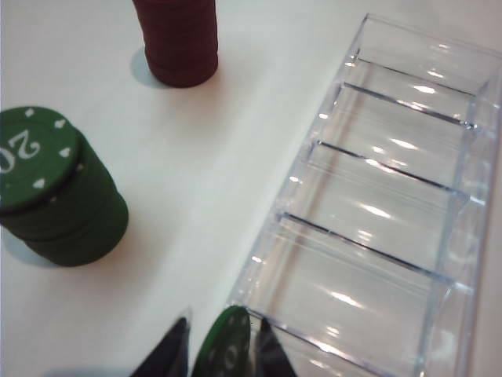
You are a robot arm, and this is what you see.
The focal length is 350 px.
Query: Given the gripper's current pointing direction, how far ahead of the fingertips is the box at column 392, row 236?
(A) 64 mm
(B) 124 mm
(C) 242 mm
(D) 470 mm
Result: (A)
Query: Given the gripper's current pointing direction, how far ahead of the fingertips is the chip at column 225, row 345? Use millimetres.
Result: 6 mm
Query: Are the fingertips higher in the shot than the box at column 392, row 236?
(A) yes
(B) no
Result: (B)
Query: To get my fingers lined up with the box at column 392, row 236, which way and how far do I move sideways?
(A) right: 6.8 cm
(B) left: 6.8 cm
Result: (A)
